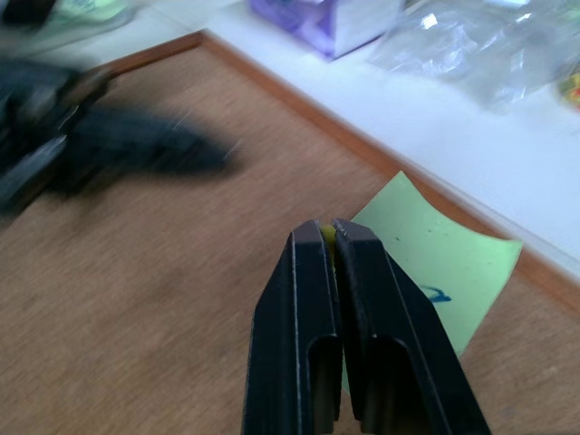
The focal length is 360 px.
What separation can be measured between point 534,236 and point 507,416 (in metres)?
0.104

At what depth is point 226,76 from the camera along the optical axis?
274 mm

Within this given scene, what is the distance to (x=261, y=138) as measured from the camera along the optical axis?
0.232 m

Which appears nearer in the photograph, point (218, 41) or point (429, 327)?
point (429, 327)

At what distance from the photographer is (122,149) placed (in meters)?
0.162

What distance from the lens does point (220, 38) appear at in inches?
12.84

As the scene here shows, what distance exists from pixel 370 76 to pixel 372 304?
27.4cm

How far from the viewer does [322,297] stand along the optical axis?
0.064 metres

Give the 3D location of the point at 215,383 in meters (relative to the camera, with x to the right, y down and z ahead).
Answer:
(-0.028, 0.067, 0.142)

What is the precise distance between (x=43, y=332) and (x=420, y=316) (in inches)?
6.21

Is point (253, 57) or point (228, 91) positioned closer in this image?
point (228, 91)

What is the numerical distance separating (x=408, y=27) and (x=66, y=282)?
0.339 m

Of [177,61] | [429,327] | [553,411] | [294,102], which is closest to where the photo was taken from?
[429,327]

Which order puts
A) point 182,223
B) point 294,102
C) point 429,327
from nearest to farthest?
point 429,327 < point 182,223 < point 294,102

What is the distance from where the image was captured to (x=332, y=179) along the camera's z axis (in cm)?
21.3

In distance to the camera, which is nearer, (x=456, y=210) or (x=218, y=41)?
(x=456, y=210)

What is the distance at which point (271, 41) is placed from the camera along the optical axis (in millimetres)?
326

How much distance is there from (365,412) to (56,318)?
0.145 metres

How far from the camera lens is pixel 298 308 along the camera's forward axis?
0.063m

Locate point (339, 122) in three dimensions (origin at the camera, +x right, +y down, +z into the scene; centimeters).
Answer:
(3.5, -6.3, 23.8)

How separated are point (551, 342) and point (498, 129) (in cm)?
16.5

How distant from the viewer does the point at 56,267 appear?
0.553 ft

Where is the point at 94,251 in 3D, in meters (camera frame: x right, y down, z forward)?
(-0.094, 0.017, 0.175)
